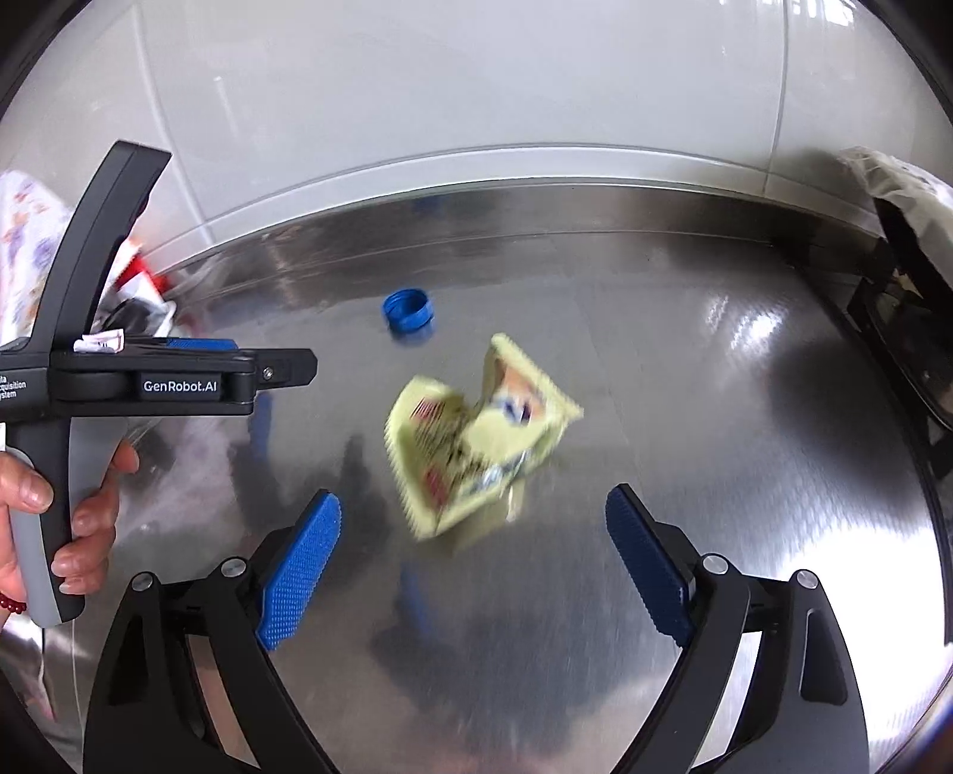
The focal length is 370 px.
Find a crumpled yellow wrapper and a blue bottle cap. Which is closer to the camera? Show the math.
Crumpled yellow wrapper: pixel (476, 435), depth ≈ 12.9 cm
Blue bottle cap: pixel (407, 309), depth ≈ 24.1 cm
Depths: 12.9 < 24.1
Closer: crumpled yellow wrapper
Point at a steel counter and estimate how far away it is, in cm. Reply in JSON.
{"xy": [743, 476], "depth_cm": 14.9}
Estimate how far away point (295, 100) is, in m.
0.195
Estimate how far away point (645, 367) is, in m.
0.199
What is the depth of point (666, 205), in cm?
27.7
